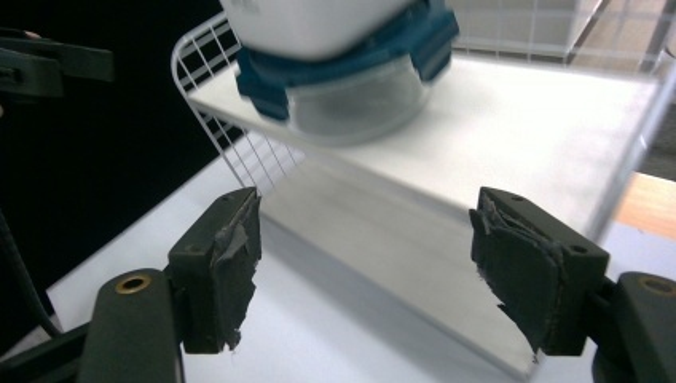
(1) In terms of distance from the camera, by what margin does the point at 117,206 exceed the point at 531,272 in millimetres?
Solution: 943
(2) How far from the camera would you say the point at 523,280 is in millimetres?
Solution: 76
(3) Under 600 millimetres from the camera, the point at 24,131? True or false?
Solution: False
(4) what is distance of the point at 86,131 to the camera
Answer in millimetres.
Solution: 909
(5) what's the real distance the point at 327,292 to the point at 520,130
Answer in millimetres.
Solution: 273
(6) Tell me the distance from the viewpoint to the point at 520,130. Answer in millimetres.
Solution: 226
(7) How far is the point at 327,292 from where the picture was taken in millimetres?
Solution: 405
